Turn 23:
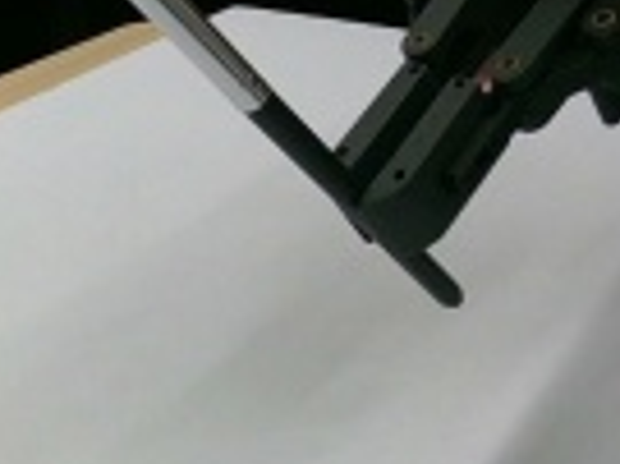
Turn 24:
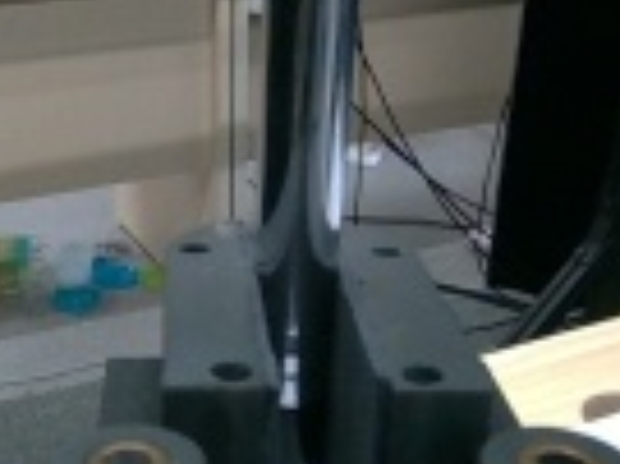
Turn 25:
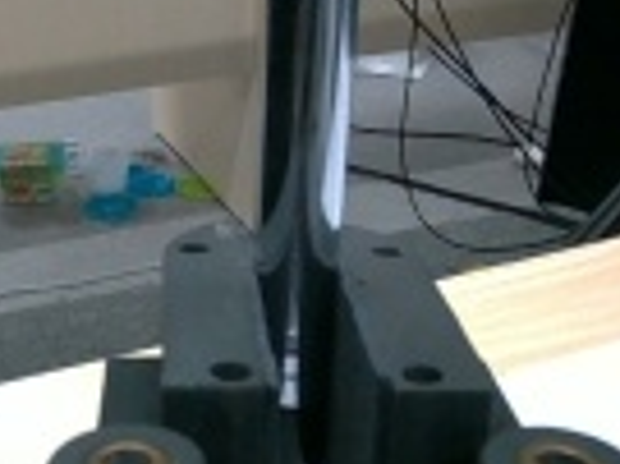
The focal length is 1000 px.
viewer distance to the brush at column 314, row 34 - 8.6 centimetres
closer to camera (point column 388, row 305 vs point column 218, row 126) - Point column 388, row 305
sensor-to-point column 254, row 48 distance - 163.9 centimetres
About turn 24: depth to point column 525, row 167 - 150.6 centimetres
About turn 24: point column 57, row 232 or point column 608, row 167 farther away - Point column 57, row 232
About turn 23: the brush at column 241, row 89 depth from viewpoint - 19.8 centimetres
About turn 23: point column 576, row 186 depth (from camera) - 47.8 centimetres
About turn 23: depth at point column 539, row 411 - 33.2 centimetres
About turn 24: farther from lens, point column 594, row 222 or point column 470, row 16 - Point column 470, row 16
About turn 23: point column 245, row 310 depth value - 38.5 centimetres
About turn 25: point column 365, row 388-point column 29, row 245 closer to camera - Point column 365, row 388
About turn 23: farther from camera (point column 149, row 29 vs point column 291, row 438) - Point column 149, row 29
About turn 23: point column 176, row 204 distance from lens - 46.5 centimetres
